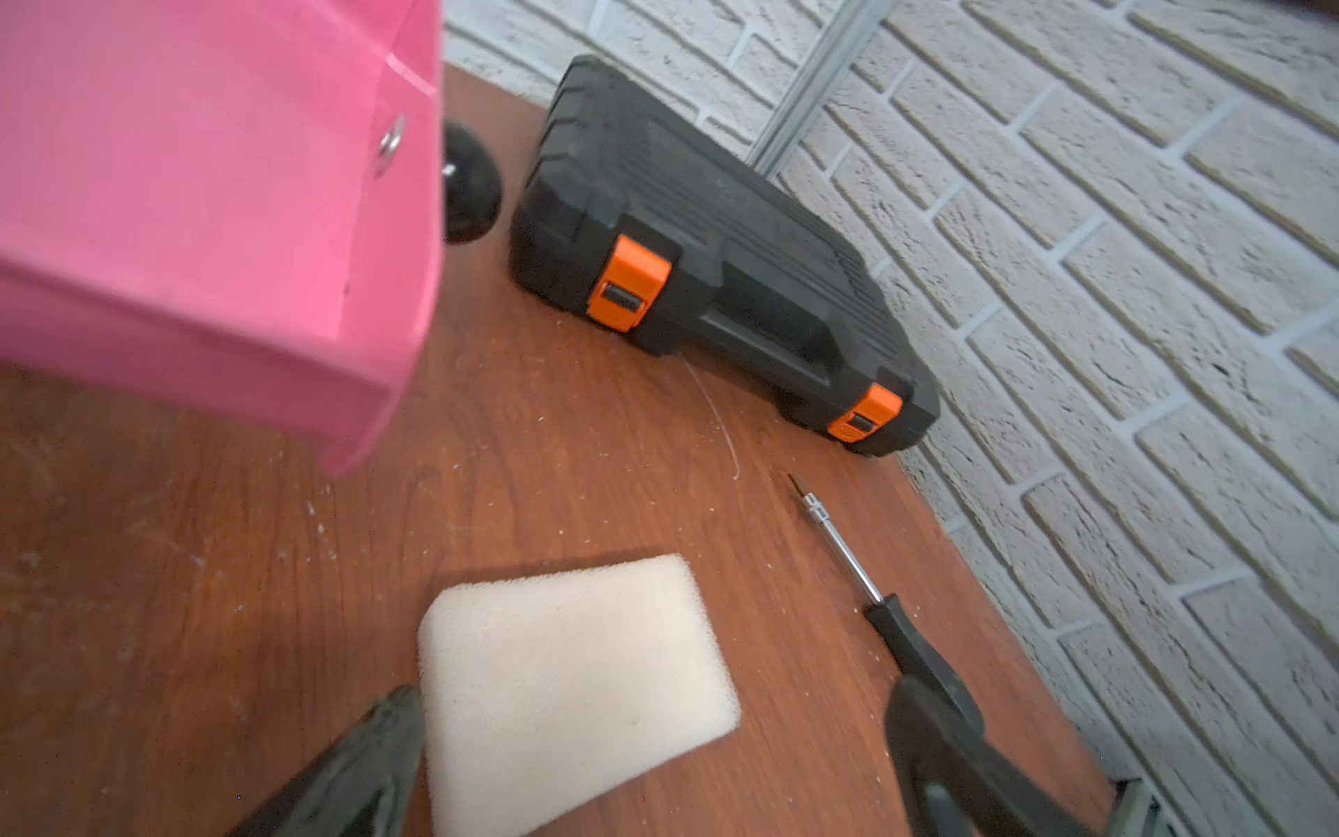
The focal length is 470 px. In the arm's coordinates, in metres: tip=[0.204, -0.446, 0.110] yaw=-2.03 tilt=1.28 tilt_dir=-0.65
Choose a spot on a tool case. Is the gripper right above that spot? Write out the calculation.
Tool case: at (657, 239)
Spot straight below the gripper: (524, 766)
Offset right in the image ≈ 0.015 m
Offset up in the image ≈ 0.248 m
Image right, in the arm's axes = (cos(yaw), sin(yaw)) = (cos(-2.03), sin(-2.03)) = (-0.443, -0.896)
Image up, in the arm's axes = (-sin(yaw), cos(yaw)) = (0.896, -0.443)
Move = offset right * image right + offset up * image up = 0.015 * (-0.443, -0.896) + 0.248 * (0.896, -0.443) = (0.216, -0.123) m
Target = tip + move = (0.204, -0.446) + (0.216, -0.123) = (0.420, -0.569) m
Length of the move = sqrt(0.216^2 + (-0.123)^2) = 0.249 m
Lined up (within 0.02 m)? 0.249 >= 0.02, so no
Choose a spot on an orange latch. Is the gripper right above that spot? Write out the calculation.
Orange latch: at (634, 274)
Spot straight below the gripper: (524, 766)
Offset right in the image ≈ 0.010 m
Offset up in the image ≈ 0.235 m
Image right, in the arm's axes = (cos(yaw), sin(yaw)) = (cos(-2.03), sin(-2.03)) = (-0.443, -0.896)
Image up, in the arm's axes = (-sin(yaw), cos(yaw)) = (0.896, -0.443)
Move = offset right * image right + offset up * image up = 0.010 * (-0.443, -0.896) + 0.235 * (0.896, -0.443) = (0.206, -0.113) m
Target = tip + move = (0.204, -0.446) + (0.206, -0.113) = (0.410, -0.559) m
Length of the move = sqrt(0.206^2 + (-0.113)^2) = 0.235 m
Lined up (within 0.02 m)? 0.235 >= 0.02, so no
